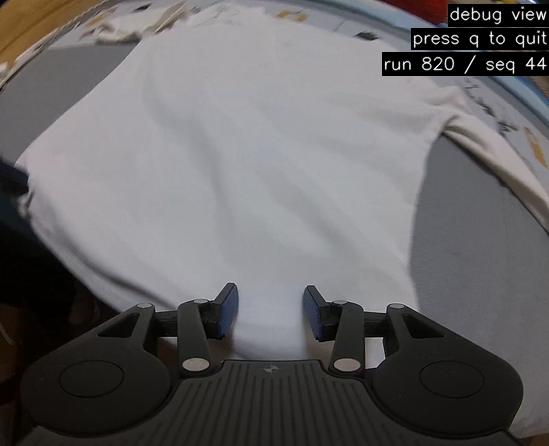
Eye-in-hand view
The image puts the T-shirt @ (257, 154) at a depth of 222 millimetres.
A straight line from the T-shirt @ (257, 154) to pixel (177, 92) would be 146 millimetres long.
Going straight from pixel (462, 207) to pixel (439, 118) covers 141 millimetres.
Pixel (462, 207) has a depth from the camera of 248 millimetres.
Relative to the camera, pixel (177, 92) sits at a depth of 262 millimetres.
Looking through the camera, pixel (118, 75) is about 293 millimetres away.
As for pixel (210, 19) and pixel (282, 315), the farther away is pixel (210, 19).
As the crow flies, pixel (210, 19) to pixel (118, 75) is 255 millimetres.
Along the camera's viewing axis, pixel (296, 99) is 272 millimetres out.
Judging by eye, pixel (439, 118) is 290 millimetres from the camera.
